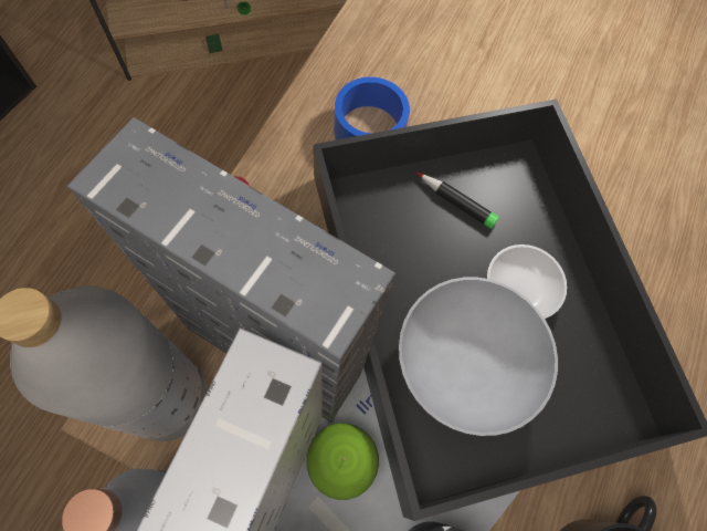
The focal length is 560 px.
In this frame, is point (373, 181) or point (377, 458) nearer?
point (377, 458)

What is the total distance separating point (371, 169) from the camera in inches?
27.64

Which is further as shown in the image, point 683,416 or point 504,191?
point 504,191

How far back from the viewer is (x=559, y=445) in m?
0.594

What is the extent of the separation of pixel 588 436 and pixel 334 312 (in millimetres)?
422

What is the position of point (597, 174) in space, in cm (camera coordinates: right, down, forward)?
(31.7, -11.8, 72.6)

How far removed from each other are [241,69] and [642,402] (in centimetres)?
147.1

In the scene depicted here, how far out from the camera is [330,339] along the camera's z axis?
302 mm

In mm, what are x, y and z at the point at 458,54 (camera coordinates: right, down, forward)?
(149, -296, 787)

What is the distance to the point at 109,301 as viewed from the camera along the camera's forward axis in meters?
0.375

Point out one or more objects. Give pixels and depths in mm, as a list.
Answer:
- bottle (99, 362): 350 mm
- bowl (477, 356): 619 mm

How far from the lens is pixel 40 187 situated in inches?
59.73

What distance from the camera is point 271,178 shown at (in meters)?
0.698

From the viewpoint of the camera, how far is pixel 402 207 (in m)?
0.689

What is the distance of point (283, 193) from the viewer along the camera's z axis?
0.692 m

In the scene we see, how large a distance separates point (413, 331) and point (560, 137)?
11.66 inches

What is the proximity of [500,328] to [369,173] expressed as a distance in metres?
0.249

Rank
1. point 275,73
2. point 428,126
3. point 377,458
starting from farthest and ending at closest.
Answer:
point 275,73 → point 428,126 → point 377,458
